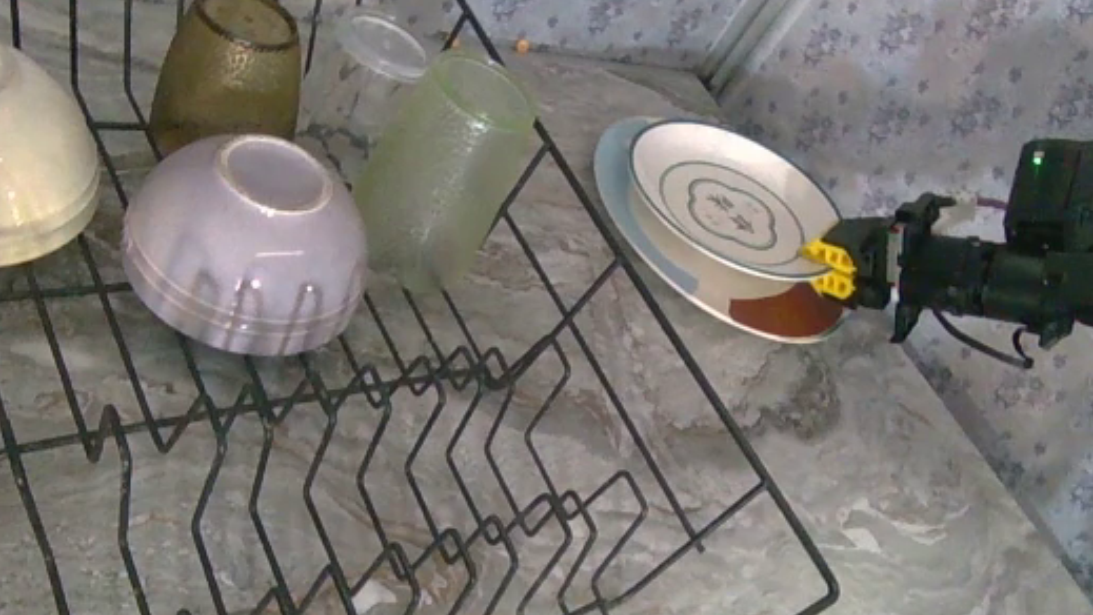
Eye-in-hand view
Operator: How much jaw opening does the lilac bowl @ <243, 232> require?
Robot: 4.2 inches
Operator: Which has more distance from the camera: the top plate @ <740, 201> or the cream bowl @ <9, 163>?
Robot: the top plate
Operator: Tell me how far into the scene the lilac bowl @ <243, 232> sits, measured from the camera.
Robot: 14.2 inches
